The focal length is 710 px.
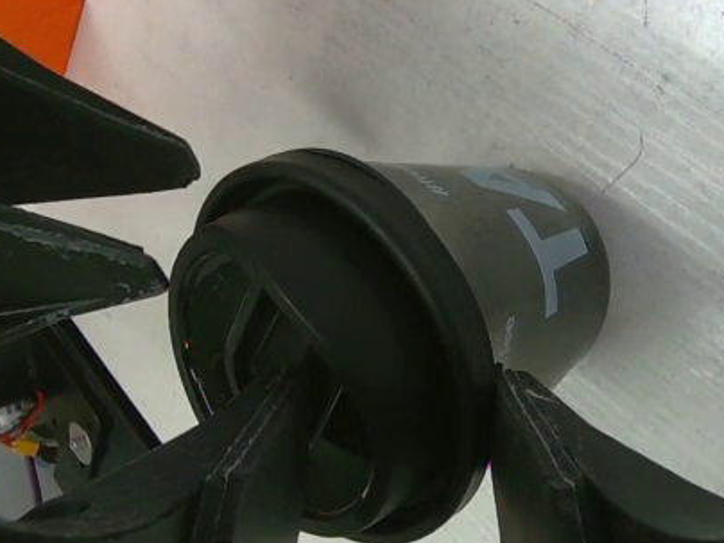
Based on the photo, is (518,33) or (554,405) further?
(518,33)

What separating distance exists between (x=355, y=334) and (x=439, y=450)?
0.028 meters

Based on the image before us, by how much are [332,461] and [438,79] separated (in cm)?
14.0

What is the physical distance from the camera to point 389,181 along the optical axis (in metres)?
0.136

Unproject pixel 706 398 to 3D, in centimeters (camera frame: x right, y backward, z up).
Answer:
(9.7, -19.3, -3.6)

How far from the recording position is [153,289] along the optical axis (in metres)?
0.171

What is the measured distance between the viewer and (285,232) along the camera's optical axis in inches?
5.24

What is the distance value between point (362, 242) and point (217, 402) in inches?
2.51

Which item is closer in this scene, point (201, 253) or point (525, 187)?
point (201, 253)

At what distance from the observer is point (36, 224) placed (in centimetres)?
15.7

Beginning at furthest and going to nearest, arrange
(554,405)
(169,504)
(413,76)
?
(413,76) > (554,405) > (169,504)

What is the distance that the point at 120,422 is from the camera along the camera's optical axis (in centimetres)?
44.2

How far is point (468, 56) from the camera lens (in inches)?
8.81

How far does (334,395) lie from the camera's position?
0.137 metres

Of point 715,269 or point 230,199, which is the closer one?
point 230,199

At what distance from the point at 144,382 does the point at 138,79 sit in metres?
0.172

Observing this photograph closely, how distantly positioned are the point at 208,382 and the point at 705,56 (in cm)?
14.9

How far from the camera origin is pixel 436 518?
0.450ft

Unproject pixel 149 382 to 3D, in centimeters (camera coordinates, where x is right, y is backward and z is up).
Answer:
(-12.1, -41.2, -6.4)

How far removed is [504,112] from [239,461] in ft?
0.522

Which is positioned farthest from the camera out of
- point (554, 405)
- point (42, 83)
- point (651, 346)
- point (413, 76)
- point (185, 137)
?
point (185, 137)

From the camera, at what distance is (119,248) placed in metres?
0.163

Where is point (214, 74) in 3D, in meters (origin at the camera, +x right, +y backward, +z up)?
(-0.065, -0.313, 0.087)
